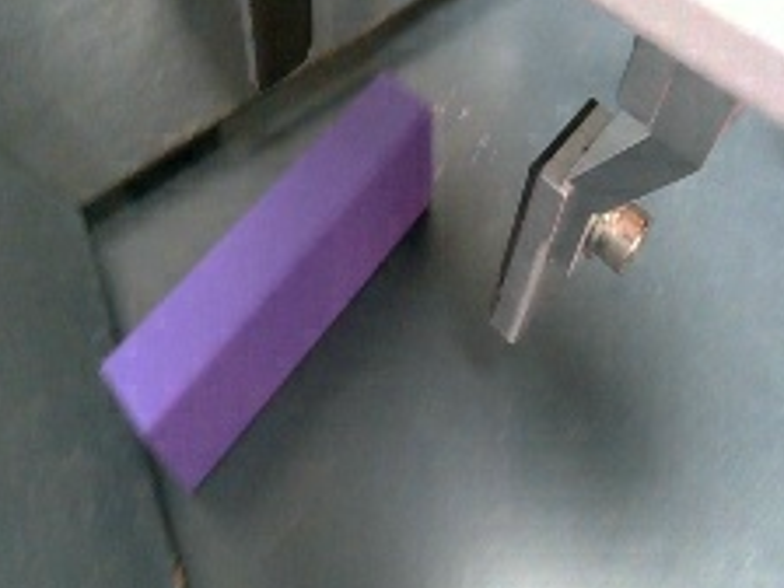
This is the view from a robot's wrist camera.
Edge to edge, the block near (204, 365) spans 3.6 centimeters.
